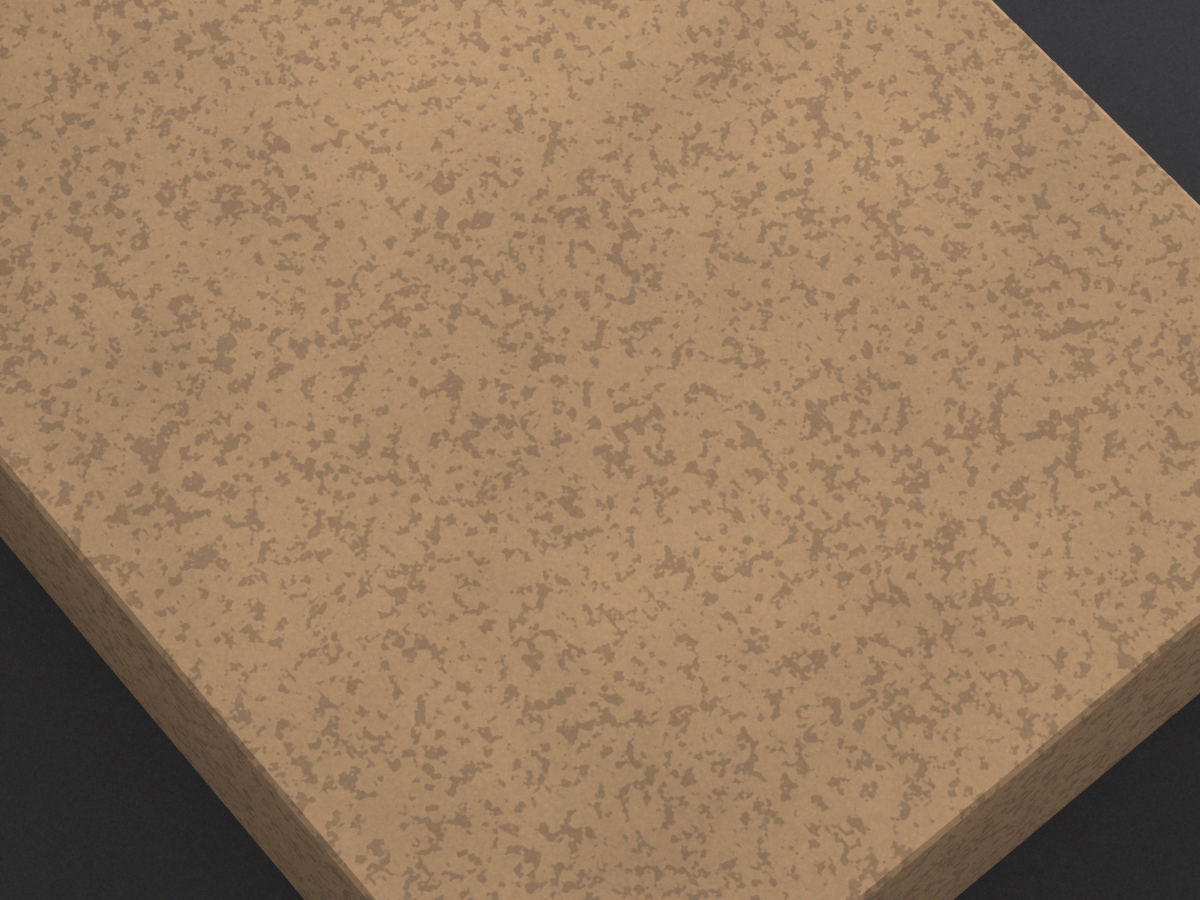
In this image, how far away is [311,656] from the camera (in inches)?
20.68

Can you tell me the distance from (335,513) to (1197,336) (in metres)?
0.131

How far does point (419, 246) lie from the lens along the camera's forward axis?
0.551 metres

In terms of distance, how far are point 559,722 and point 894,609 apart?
5.1 cm

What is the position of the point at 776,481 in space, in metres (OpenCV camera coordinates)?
(0.026, 0.005, 0.537)

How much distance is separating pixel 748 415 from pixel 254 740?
0.087 metres

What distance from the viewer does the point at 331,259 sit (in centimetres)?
55.0

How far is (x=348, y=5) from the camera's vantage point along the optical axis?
568mm

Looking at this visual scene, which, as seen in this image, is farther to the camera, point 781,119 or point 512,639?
point 781,119

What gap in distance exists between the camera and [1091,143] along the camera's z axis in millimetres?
559

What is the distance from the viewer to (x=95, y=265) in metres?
0.550

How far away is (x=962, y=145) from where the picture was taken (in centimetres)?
55.9

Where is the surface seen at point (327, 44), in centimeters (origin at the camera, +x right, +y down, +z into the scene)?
(-4.2, -6.2, 56.5)

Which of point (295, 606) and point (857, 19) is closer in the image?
point (295, 606)

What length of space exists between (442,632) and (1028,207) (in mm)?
111

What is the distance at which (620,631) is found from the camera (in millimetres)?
527

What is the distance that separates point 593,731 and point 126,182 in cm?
11.2

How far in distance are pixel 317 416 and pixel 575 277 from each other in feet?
0.145

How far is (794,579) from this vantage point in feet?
1.741

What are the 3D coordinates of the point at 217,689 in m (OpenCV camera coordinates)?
(-0.055, 0.034, 0.523)
